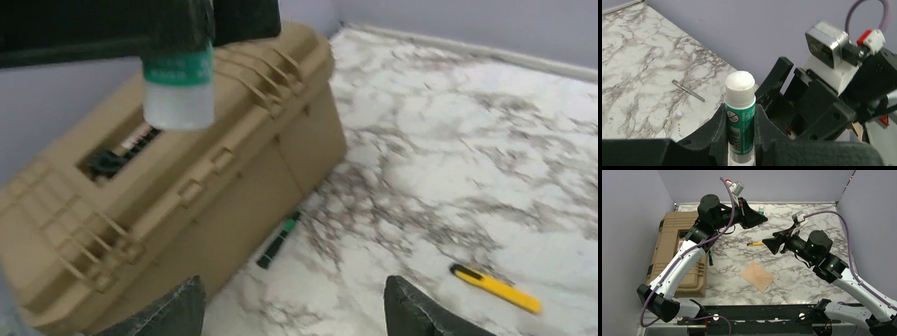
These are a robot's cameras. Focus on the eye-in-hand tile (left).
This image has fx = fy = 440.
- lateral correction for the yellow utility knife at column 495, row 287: right
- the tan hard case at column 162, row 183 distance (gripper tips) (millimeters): 339
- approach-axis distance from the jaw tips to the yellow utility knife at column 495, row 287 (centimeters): 17.3
